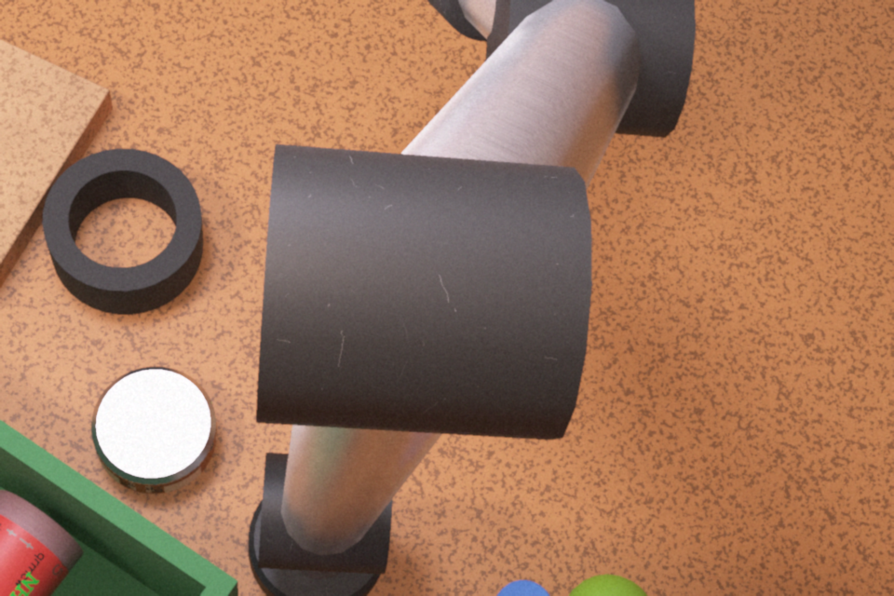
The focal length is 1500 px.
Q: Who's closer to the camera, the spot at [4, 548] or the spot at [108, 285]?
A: The spot at [4, 548].
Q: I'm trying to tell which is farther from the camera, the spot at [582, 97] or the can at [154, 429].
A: The can at [154, 429].
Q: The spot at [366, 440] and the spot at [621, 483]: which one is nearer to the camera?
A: The spot at [366, 440].
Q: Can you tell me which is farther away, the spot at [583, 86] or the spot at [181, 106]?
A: The spot at [181, 106].
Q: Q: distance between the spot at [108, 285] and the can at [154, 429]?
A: Approximately 4.2 in.
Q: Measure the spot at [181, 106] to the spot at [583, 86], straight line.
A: Approximately 27.1 in.
